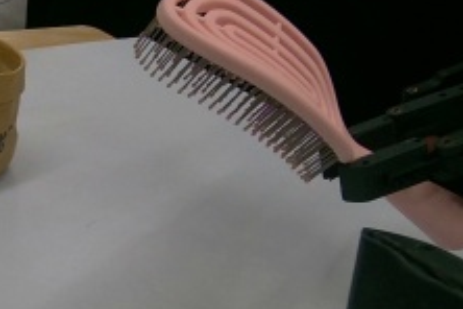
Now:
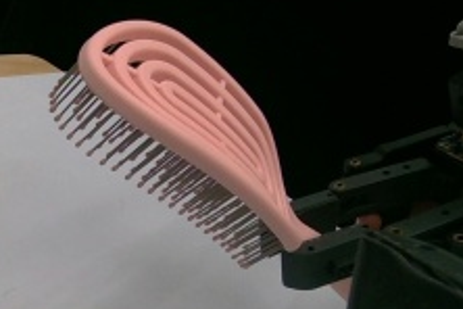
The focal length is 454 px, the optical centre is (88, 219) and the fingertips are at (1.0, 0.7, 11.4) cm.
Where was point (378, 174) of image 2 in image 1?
[435, 97]
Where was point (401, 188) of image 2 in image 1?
[457, 108]
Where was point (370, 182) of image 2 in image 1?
[426, 105]
